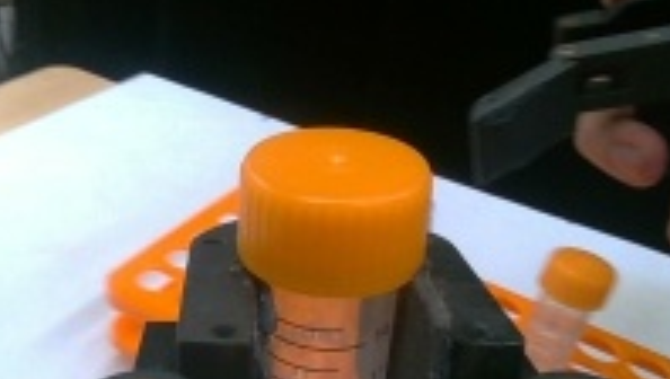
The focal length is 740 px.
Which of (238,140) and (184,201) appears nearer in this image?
(184,201)

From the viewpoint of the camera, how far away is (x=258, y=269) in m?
0.091

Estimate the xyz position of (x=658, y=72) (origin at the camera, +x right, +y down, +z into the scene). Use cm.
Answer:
(9.2, -3.3, 23.0)

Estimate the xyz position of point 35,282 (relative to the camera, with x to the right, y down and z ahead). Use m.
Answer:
(-0.161, 0.049, 0.375)

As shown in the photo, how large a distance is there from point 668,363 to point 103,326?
0.265m

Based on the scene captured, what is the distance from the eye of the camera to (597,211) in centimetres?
110.1

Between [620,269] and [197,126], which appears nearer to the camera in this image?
[620,269]

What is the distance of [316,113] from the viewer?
132.2 centimetres

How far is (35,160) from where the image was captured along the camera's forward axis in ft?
1.594

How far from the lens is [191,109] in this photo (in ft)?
1.956

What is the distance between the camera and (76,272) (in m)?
0.389

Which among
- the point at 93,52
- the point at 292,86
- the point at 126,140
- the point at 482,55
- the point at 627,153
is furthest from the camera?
the point at 93,52

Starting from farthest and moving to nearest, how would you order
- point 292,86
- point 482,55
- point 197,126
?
point 292,86 → point 482,55 → point 197,126

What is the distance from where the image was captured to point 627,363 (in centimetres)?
34.0

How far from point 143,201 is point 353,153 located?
39.1 cm

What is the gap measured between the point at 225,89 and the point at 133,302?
3.699ft

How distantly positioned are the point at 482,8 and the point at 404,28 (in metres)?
0.125

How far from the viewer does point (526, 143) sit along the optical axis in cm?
21.9

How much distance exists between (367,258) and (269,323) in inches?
0.61

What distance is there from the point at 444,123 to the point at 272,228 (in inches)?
44.90

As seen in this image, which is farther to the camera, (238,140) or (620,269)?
(238,140)

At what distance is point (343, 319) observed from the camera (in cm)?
9.0

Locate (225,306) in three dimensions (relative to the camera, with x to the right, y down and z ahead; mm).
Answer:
(-13, 13, 83)
